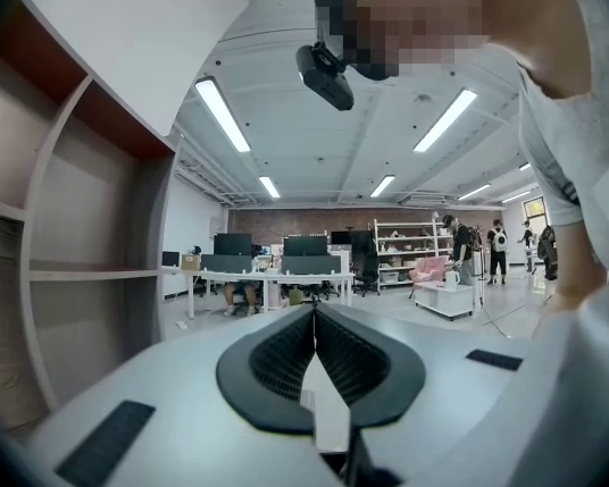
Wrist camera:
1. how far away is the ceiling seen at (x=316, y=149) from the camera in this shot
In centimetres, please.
274.4
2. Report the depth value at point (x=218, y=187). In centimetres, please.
408.7
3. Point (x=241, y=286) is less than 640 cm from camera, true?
yes
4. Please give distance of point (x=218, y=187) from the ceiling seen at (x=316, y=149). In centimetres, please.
281.8
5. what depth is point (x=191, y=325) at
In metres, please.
2.114
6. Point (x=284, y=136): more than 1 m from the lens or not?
yes
